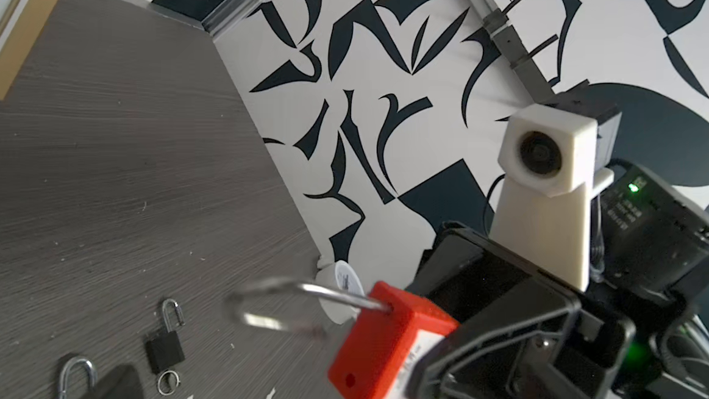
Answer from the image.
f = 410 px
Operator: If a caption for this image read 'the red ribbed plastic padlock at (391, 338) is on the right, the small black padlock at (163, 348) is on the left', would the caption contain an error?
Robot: no
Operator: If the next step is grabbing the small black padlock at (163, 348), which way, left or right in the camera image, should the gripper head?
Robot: left
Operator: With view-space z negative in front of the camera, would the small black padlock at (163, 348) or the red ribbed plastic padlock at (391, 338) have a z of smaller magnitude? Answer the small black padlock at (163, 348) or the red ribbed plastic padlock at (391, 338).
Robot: the red ribbed plastic padlock
